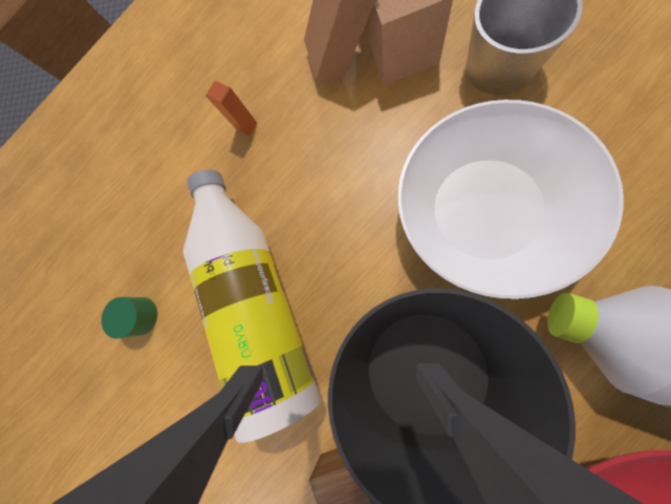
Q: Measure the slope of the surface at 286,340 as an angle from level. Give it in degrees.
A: 65
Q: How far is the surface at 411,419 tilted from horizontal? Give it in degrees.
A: 0
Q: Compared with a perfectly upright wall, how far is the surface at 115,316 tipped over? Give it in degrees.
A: 90
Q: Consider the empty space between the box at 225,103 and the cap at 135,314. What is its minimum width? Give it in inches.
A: 8
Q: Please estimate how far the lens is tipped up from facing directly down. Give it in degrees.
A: 14
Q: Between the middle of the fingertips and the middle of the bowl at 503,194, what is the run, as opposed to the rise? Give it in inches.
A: 6
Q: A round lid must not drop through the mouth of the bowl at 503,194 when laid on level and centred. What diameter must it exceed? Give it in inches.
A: 6
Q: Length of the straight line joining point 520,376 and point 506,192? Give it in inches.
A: 6
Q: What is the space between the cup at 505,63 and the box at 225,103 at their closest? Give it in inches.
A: 8
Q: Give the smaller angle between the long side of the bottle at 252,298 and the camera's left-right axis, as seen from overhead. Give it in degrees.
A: 68
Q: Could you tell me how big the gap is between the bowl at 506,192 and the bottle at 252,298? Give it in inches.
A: 4
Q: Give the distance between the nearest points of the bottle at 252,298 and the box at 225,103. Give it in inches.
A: 2
